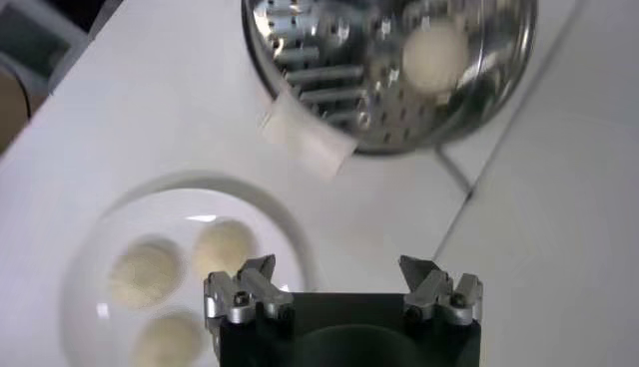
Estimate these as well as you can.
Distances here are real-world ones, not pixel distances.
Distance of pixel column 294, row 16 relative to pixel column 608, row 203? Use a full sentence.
A straight line from pixel column 608, row 203 to pixel column 294, row 16 would be 58.9 centimeters long.
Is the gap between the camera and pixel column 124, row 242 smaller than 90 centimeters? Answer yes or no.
yes
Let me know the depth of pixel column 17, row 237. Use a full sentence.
The range from the camera to pixel column 17, row 237 is 40.9 centimeters.
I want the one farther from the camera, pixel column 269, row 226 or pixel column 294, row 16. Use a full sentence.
Given pixel column 269, row 226 and pixel column 294, row 16, the farther one from the lens is pixel column 269, row 226.
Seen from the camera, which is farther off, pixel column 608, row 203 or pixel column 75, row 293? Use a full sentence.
Between pixel column 608, row 203 and pixel column 75, row 293, the greater distance from the camera belongs to pixel column 608, row 203.
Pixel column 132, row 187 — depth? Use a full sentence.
From the lens, pixel column 132, row 187 is about 43.8 centimeters away.
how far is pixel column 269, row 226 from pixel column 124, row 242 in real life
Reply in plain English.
Straight-line distance, pixel column 124, row 242 to pixel column 269, row 226: 18.9 centimeters.
